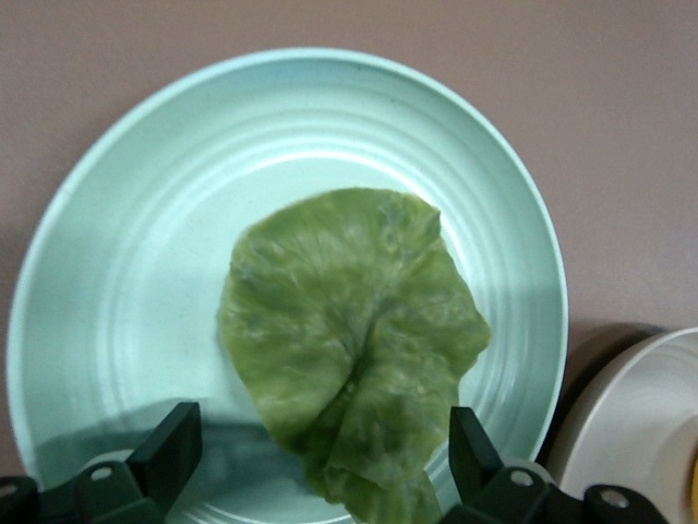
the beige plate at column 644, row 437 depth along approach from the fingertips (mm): 68
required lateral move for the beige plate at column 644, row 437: right
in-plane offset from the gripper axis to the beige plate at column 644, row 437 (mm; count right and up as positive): [174, -40]
